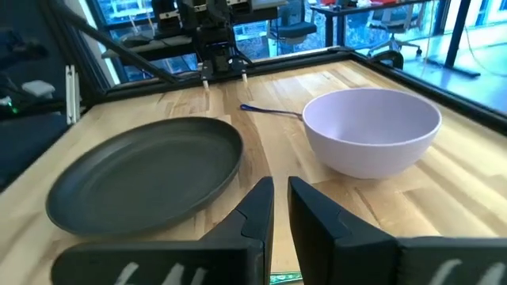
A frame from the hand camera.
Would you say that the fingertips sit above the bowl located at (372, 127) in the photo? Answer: No
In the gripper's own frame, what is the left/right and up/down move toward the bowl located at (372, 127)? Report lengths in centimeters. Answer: right: 14.9, then down: 4.9
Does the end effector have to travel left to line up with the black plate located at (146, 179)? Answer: Yes
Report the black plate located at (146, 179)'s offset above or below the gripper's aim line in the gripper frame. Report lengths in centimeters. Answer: down: 11.7
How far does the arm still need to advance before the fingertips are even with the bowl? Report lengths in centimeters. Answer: 24.7
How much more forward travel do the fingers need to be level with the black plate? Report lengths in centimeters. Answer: 21.9
